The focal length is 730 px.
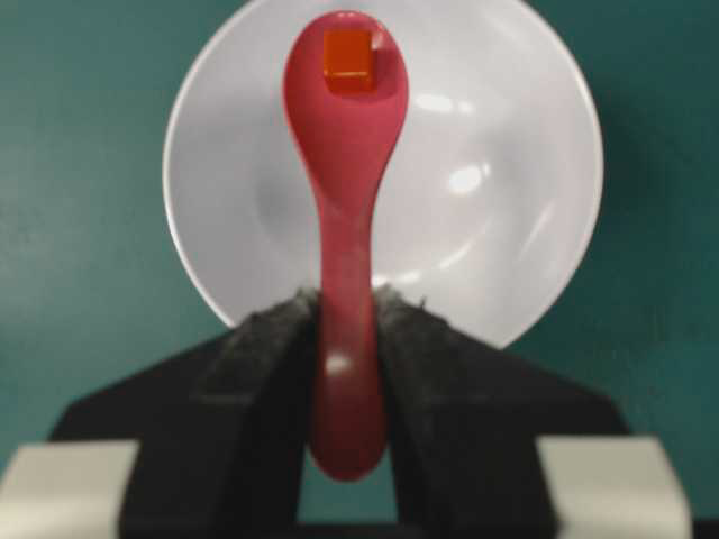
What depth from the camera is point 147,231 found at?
0.33 m

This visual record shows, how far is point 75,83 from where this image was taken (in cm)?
34.0

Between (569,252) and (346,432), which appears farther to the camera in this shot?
(569,252)

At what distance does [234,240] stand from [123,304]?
0.241 feet

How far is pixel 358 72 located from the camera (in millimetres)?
165

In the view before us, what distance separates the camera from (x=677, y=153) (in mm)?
311

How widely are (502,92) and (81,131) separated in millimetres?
191

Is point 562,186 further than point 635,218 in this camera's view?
No

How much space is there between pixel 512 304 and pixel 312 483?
114 millimetres

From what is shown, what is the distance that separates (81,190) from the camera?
1.086 ft

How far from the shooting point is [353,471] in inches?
5.92

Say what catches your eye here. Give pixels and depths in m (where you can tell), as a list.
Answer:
- white bowl (493, 180): 0.296 m
- pink-red spoon (344, 203): 0.164 m
- small red block (346, 53)

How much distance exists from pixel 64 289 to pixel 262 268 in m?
0.10

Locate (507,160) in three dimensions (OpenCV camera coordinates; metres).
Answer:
(0.061, -0.047, 0.290)

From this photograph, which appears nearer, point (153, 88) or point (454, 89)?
point (454, 89)

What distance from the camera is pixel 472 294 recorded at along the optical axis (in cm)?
28.1

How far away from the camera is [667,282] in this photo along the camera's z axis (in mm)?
302

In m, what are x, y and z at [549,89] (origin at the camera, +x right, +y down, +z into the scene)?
(0.070, -0.068, 0.260)
